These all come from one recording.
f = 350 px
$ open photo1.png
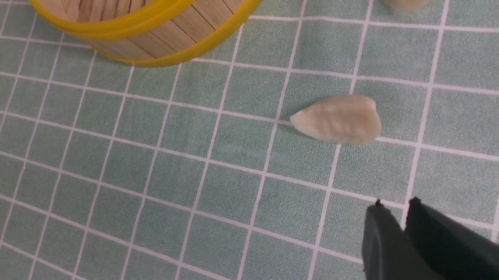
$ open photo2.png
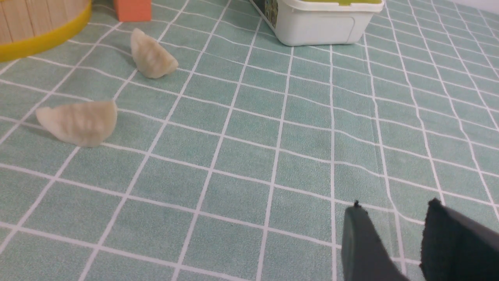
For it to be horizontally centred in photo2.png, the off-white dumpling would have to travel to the right.
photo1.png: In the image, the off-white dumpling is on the right.
